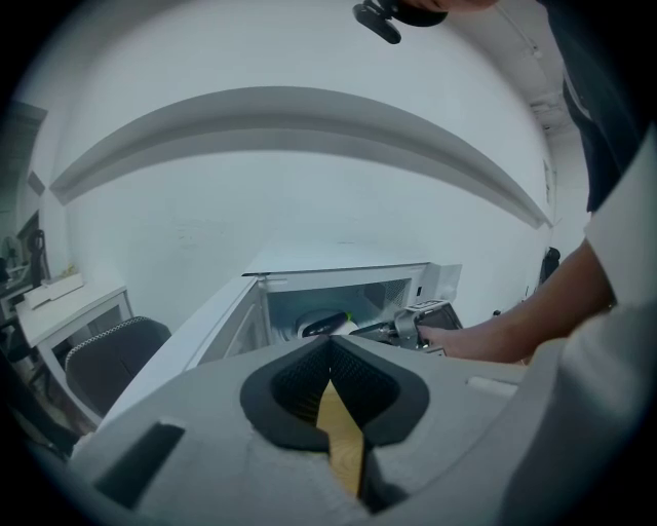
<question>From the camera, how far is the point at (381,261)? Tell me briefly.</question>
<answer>Maybe 29.6 cm.</answer>
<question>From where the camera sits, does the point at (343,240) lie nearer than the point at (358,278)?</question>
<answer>no</answer>
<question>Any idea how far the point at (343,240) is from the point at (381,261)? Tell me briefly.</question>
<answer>Around 34.8 cm.</answer>
